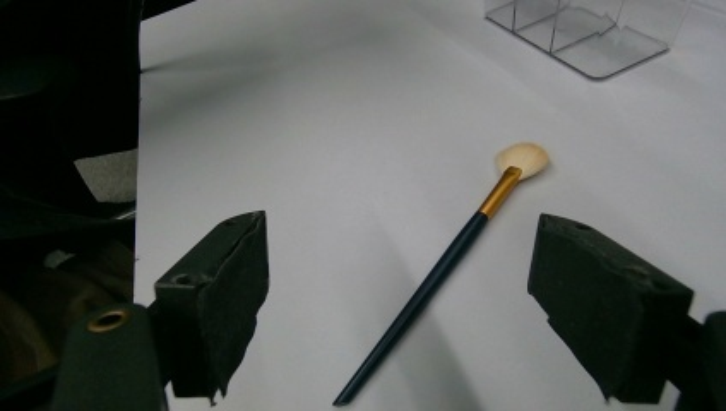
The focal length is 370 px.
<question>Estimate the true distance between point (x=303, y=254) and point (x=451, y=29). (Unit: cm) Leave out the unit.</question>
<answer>23.2</answer>
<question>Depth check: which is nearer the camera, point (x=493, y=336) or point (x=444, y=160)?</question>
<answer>point (x=493, y=336)</answer>
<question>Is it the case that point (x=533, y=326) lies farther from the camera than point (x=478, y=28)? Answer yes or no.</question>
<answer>No</answer>
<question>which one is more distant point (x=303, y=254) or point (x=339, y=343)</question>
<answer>point (x=303, y=254)</answer>
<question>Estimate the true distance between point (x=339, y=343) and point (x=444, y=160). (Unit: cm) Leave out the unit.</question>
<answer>11.8</answer>
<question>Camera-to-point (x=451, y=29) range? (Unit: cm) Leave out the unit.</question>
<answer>31.1</answer>
